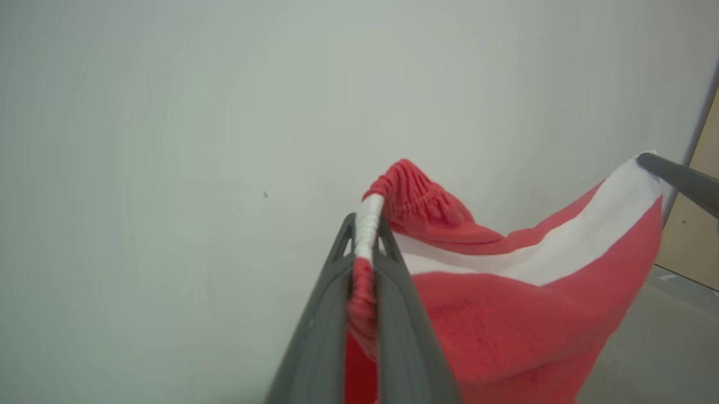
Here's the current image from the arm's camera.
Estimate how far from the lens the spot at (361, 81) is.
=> 35.7 cm.
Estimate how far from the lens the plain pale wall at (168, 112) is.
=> 27.8 cm.
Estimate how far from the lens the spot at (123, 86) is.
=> 25.5 cm.
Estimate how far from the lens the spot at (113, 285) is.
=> 30.1 cm.
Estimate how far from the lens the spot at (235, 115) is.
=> 30.6 cm.
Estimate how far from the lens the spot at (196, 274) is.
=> 33.9 cm.
